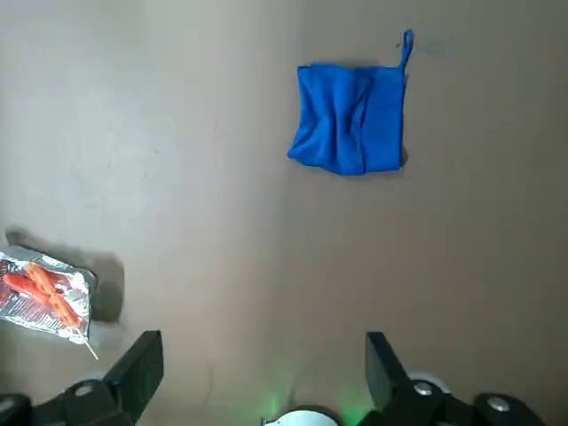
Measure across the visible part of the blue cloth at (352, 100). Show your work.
Real span ≈ 14.4 cm
Endpoints: (300, 95), (402, 105)
Span in the image = √((402 − 300)² + (105 − 95)²) = 102 px
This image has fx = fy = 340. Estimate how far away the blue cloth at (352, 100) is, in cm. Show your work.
Depth = focal length × real span ÷ span in the image = 340 × 14.4 ÷ 102 = 48.0 cm
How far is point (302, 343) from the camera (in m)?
0.64
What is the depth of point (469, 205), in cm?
52.4
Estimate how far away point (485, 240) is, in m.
0.54
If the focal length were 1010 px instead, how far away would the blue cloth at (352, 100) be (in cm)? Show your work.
Depth = focal length × real span ÷ span in the image = 1010 × 14.4 ÷ 102 = 142.6 cm
